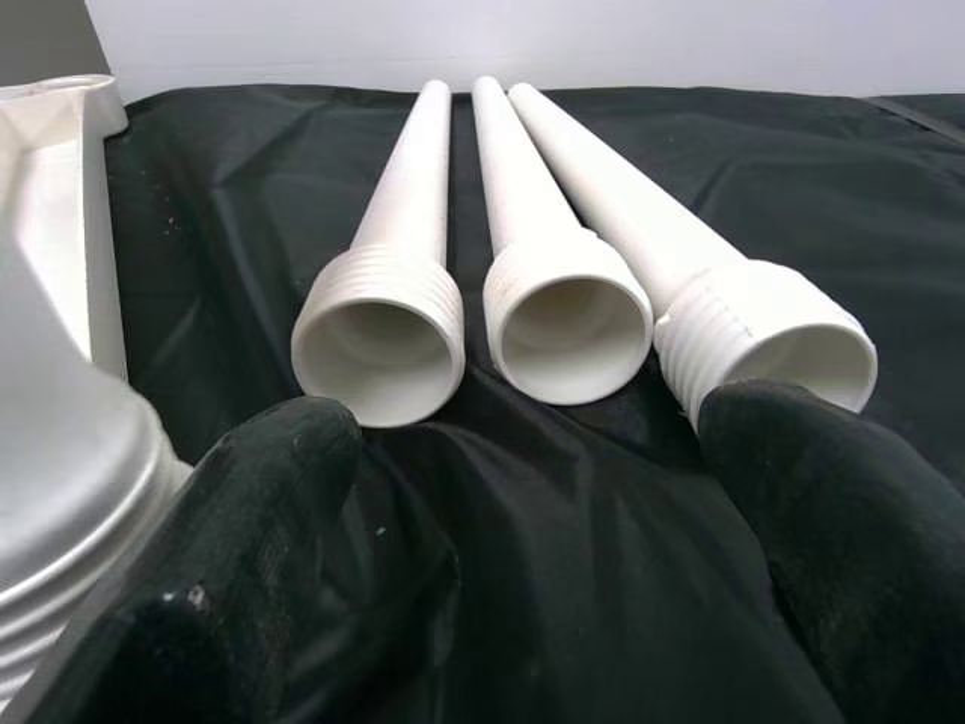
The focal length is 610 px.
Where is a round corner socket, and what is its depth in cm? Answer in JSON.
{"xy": [367, 297], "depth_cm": 16.8}
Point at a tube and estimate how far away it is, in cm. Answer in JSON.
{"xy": [739, 317], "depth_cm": 16.1}
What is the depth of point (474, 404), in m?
0.196
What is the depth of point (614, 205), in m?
0.256
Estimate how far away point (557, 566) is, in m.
0.142
